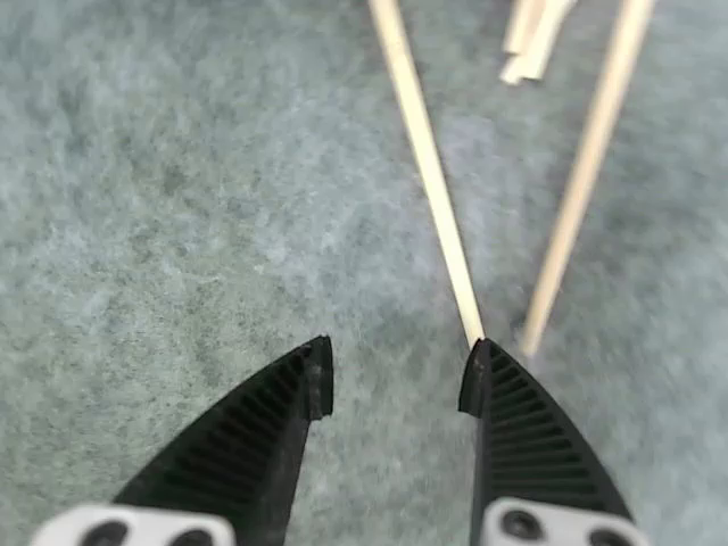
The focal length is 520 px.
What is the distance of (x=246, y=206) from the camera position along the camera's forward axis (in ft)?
0.515

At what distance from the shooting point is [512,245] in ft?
0.585

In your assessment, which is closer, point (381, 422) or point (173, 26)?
point (173, 26)

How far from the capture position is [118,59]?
136mm

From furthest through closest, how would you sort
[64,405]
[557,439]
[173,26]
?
[64,405] > [173,26] > [557,439]

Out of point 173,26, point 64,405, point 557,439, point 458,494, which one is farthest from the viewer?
point 458,494

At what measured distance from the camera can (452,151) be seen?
0.529ft

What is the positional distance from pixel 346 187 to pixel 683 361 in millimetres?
161

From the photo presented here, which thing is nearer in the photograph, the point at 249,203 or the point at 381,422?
the point at 249,203

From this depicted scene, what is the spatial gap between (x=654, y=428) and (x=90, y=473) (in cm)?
23.2

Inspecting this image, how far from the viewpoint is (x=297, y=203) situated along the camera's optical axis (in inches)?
6.23

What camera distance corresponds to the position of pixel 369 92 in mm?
149

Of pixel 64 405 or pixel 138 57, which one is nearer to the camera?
pixel 138 57

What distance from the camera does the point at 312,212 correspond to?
0.160 metres

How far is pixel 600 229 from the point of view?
0.594 feet

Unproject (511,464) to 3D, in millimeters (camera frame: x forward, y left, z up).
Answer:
(91, -27, -34)

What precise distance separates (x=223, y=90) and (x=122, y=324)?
0.263ft

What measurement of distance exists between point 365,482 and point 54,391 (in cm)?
12.4

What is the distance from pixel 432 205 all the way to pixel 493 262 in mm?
32

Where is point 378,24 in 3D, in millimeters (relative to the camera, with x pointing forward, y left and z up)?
(142, -5, 67)

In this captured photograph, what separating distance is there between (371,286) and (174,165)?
7.2 cm

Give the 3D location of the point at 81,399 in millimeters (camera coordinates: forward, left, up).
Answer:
(175, 94, -44)

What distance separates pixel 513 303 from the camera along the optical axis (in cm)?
18.8
